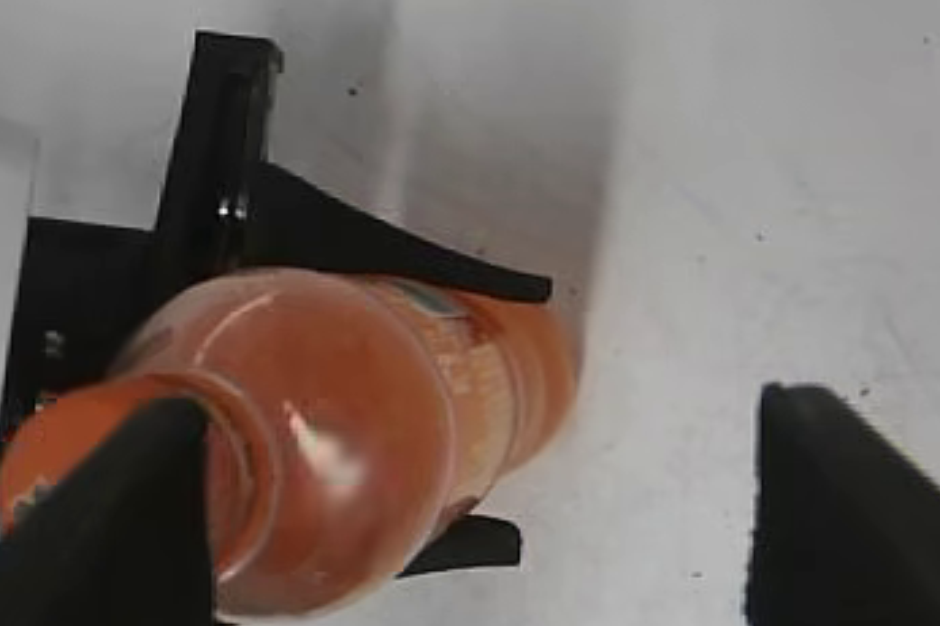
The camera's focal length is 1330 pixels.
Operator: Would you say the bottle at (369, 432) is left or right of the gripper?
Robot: Left.
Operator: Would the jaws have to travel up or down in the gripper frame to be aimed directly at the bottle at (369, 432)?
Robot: Down.
